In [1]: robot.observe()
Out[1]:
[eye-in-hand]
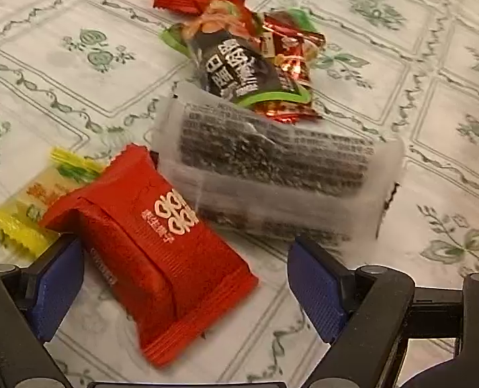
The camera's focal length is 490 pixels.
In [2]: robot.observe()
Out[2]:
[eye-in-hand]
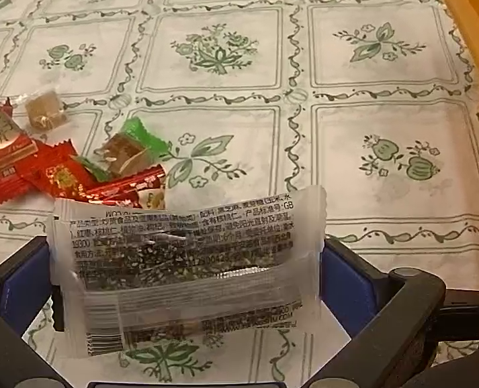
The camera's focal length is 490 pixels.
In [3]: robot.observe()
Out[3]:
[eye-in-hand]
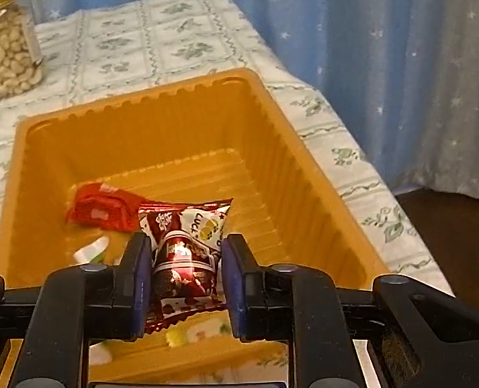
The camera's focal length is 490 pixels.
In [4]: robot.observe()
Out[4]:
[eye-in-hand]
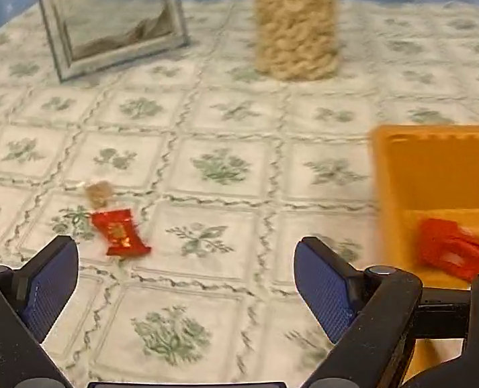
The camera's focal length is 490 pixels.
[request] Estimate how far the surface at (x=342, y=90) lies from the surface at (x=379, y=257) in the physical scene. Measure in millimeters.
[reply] 233
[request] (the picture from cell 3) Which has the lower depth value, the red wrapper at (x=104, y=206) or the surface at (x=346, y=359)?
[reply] surface at (x=346, y=359)
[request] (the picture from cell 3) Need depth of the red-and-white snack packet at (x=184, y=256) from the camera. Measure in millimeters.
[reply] 137
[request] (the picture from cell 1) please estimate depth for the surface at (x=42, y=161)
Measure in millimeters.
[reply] 188
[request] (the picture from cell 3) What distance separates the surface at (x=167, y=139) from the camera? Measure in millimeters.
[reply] 436
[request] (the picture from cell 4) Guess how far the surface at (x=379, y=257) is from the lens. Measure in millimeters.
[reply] 356
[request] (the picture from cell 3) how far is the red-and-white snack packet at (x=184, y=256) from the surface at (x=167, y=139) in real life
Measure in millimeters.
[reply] 310
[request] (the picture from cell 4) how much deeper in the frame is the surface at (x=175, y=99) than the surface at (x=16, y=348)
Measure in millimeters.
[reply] 464
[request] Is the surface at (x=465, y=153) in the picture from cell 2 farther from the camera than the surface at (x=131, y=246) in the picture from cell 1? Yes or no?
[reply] yes
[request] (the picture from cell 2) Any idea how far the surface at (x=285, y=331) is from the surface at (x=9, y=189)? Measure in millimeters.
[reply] 149
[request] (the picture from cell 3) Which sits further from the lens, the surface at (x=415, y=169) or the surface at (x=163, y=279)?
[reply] surface at (x=415, y=169)
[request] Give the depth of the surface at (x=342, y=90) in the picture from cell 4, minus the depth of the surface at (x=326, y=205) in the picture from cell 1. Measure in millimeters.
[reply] 359
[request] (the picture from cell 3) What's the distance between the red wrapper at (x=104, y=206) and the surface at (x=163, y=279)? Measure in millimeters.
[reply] 258
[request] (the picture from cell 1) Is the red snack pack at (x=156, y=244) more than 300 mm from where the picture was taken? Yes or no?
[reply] no
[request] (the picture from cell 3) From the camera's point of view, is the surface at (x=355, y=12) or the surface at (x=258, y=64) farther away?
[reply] surface at (x=355, y=12)
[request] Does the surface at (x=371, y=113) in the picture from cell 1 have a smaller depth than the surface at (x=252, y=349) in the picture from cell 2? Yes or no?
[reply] no
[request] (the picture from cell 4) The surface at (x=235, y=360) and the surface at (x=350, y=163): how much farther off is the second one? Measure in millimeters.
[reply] 138
